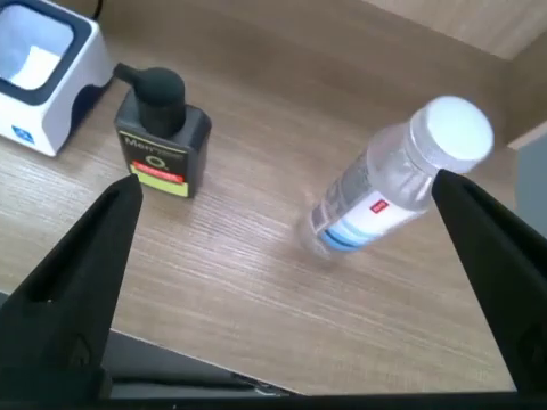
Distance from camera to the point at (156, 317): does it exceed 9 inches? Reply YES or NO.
YES
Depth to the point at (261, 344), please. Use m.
Roughly 0.323 meters.
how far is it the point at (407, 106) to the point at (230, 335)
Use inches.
About 12.5 inches.
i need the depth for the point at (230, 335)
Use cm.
Depth: 32.0 centimeters.
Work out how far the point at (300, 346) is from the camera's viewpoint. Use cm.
The point at (300, 346) sits about 32.8 centimeters away.
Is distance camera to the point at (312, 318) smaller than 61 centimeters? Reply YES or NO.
YES
